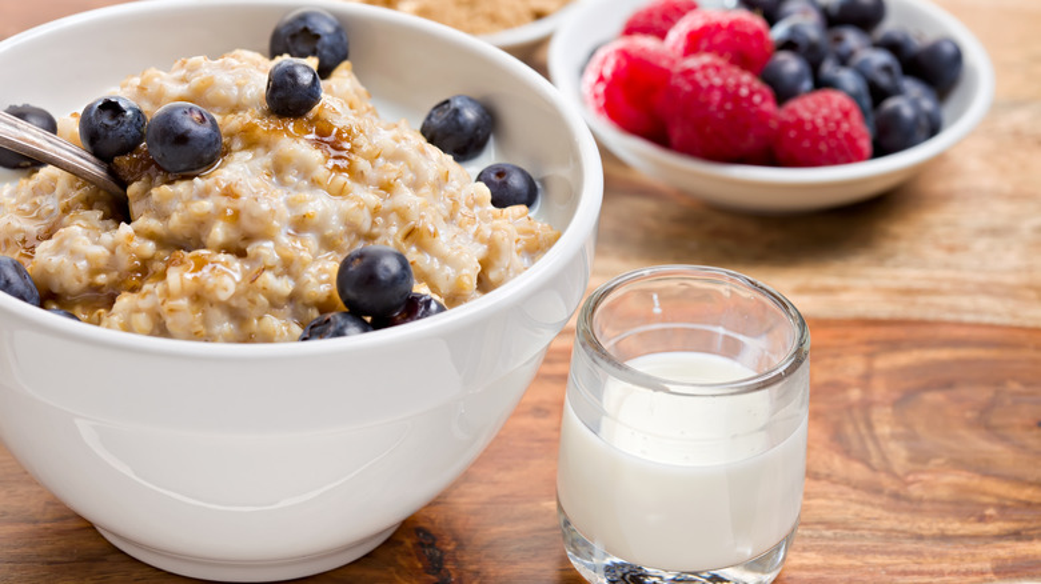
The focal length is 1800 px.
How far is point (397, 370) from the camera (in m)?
0.272
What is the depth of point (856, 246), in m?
0.429
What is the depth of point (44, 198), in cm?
30.0
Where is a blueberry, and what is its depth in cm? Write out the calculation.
Location: (311, 39)
Endpoints: (275, 27), (349, 50)
Apparent size = sqrt((349 - 275)^2 + (50 - 27)^2) = 77 px
Physical size: about 1.4 cm
Depth = focal length * physical size / apparent size = 1800 * 1.4 / 77 = 32.7 cm
